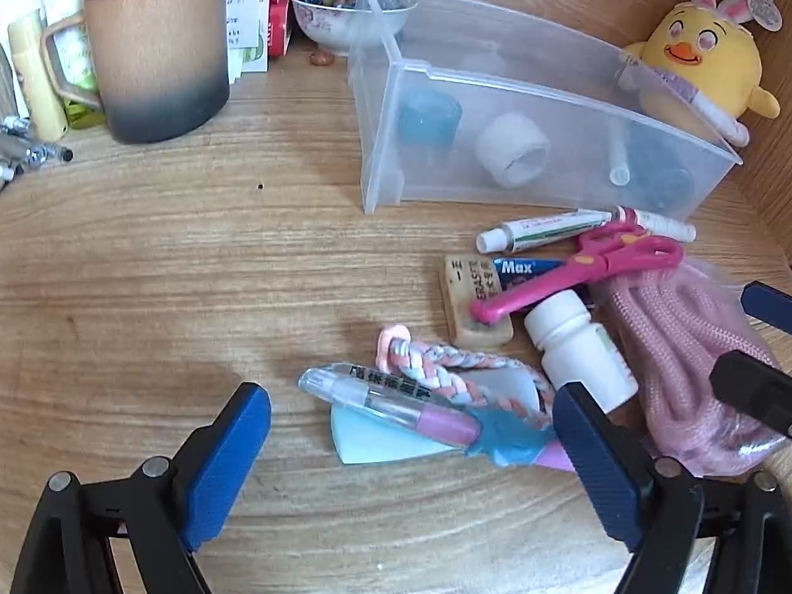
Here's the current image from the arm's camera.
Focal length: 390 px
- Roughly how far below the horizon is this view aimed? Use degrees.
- around 56°
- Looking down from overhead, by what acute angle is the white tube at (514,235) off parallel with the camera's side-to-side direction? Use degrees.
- around 21°
